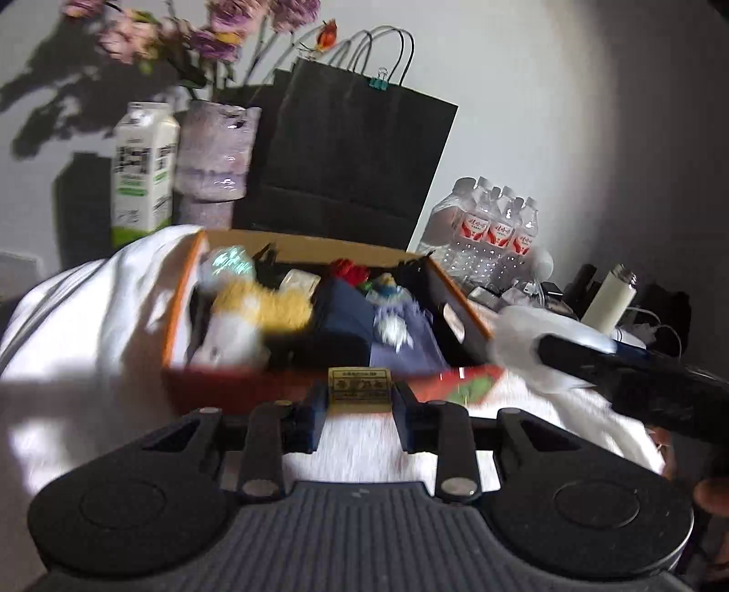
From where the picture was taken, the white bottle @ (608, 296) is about 48.1cm away.
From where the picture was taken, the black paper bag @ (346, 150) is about 45.8cm away.
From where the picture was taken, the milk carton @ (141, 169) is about 35.8cm away.
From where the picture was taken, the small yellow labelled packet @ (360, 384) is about 14.7cm away.
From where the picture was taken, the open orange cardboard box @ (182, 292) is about 28.5cm away.
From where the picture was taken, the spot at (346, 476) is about 26.4cm away.
